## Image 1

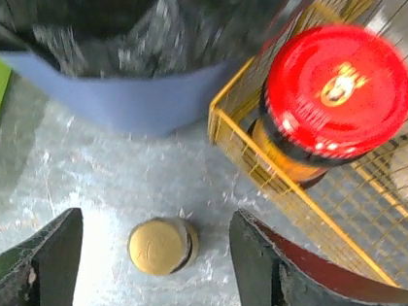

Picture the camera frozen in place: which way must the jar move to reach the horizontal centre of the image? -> left
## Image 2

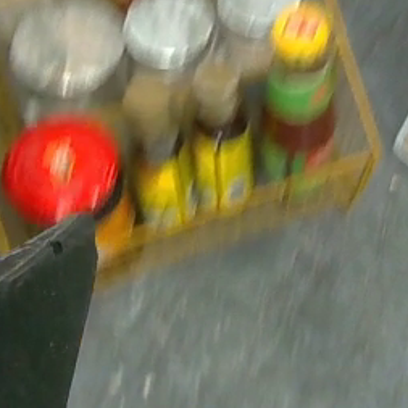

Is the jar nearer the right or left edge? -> left
